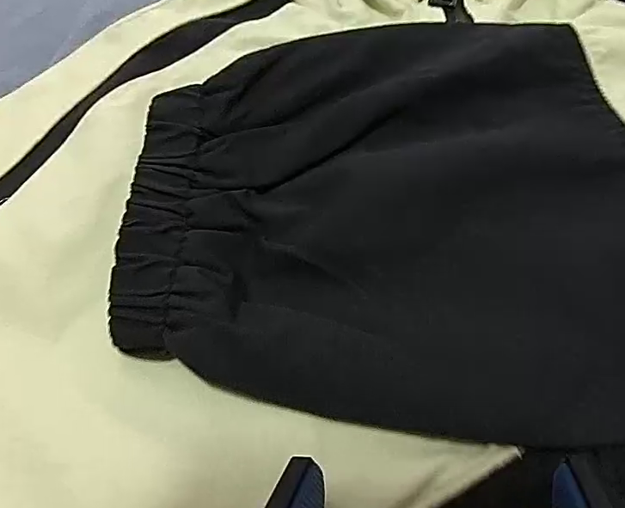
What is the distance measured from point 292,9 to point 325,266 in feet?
0.53

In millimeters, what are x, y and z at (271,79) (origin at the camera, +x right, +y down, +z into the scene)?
(-19, -71, 209)

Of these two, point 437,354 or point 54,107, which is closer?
point 437,354

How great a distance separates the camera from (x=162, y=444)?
0.14 m

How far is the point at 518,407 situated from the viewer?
128mm

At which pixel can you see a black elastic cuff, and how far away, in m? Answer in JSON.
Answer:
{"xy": [160, 237], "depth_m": 0.177}

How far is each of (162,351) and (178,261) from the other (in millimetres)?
31

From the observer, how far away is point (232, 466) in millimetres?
132

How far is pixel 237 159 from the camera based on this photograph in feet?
0.63

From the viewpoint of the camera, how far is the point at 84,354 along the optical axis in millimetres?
157

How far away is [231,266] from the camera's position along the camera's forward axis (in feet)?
0.55

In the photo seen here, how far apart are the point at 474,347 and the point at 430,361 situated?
0.51 inches

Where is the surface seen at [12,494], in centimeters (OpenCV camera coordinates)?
(-9.7, 6.7, 13.3)

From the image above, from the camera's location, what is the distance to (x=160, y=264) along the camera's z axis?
0.560 ft

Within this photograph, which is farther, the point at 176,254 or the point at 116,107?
the point at 116,107

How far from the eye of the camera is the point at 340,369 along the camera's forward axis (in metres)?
0.14

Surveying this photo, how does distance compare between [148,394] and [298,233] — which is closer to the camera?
[148,394]
